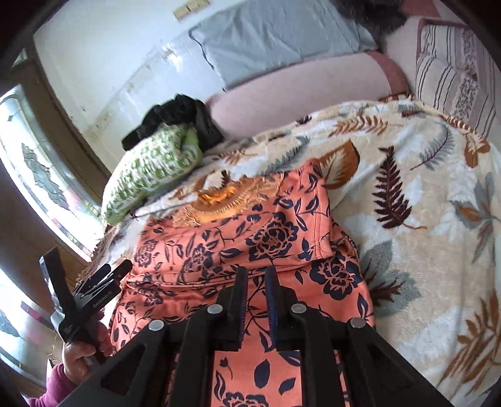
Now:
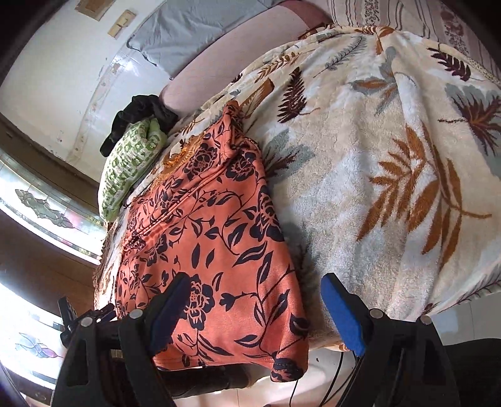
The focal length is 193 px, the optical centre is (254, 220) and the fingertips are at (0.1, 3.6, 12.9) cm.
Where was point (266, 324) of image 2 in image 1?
out of view
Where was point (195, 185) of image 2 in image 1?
[260, 268]
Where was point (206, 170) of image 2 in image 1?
[281, 255]
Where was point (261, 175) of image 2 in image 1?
[371, 310]
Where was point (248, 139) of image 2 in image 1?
[348, 238]
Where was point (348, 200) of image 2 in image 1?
[440, 357]
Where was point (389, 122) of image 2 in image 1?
[480, 277]
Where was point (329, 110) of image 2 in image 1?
[433, 234]
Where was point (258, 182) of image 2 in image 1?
[368, 319]
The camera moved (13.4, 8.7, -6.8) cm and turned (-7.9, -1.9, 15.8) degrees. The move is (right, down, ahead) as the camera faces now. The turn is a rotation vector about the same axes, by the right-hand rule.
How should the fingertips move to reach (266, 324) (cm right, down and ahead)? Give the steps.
Same point in image 1: out of view, so can't triangulate
Estimated depth ≈ 15.6 cm
Right of the camera ≈ 1.1 cm
Down from the camera ≈ 9.4 cm
Offset = (right, down, depth) - fingertips = (1.1, 9.4, 15.6) - (0.1, 3.6, 12.9) = (1.0, 5.8, 2.7) cm
Between the fingers? no
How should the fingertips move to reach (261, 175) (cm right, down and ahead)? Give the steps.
Same point in image 1: (371, 310)
Lens distortion: too large to triangulate
Estimated depth ≈ 22.7 cm
Right of the camera = (x - centre x) × depth / focal length = (261 - 254) × 22.7 / 193 = 0.8 cm
Down from the camera = (y - centre y) × depth / focal length = (175 - 220) × 22.7 / 193 = -5.3 cm
Offset = (right, down, depth) - fingertips = (0.8, -5.3, 22.7) - (0.1, 3.6, 12.9) = (0.7, -8.9, 9.8) cm
Between the fingers? no
